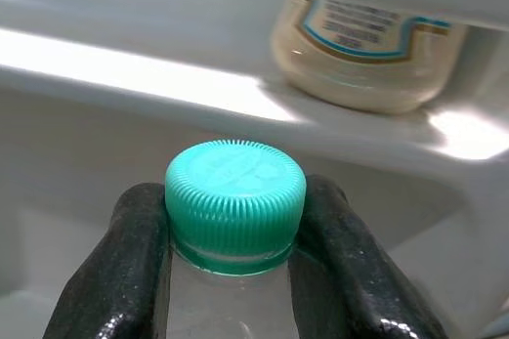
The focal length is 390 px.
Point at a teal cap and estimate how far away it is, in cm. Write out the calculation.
Position in the image: (234, 202)
Opposite edges: (166, 207), (303, 207)
Span in pixels = 303 - 166 = 137 px
Actual span ~ 2.8 cm
Depth = focal length * actual span / span in pixels = 390 * 2.8 / 137 = 8.0 cm
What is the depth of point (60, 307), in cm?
6.1
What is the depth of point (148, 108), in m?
0.134
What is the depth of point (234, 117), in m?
0.129
